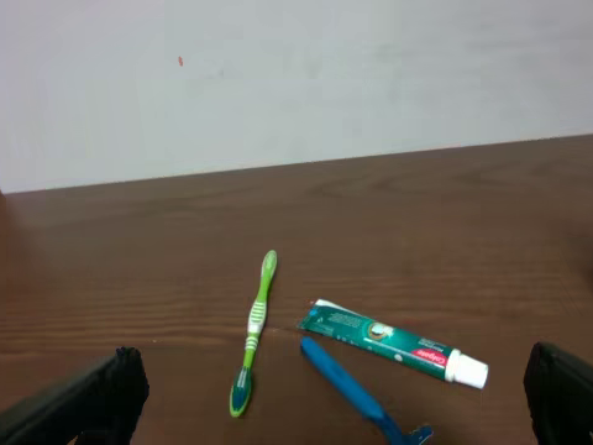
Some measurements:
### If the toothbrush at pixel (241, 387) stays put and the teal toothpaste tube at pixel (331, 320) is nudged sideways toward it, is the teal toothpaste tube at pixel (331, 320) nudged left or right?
Left

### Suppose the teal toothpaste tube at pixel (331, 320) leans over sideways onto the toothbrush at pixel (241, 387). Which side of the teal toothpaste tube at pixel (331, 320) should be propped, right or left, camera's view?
Left

